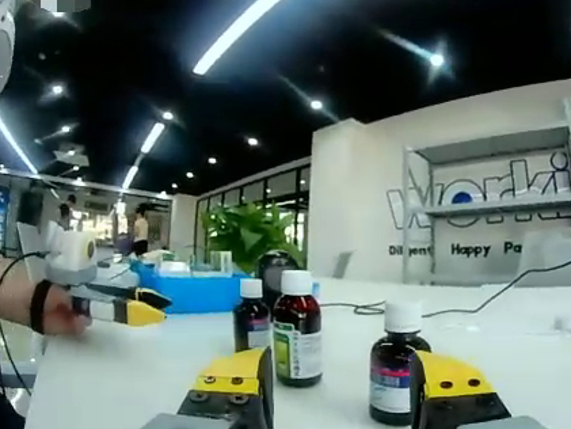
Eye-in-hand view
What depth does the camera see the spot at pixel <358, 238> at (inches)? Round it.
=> Estimated at 129 in.
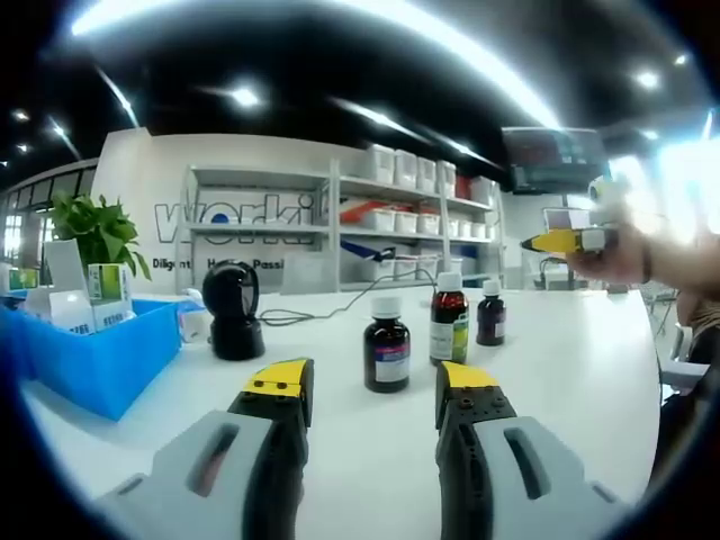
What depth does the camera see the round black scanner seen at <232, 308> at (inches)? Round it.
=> Estimated at 11 in.
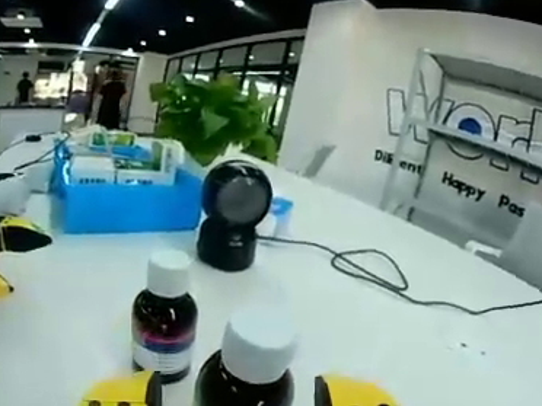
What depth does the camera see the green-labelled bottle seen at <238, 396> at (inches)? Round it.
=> Estimated at 4 in.
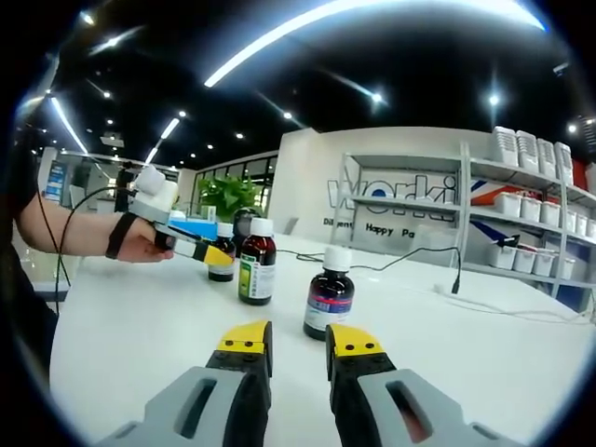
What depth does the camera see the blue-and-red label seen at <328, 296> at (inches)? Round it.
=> Estimated at 7 in.
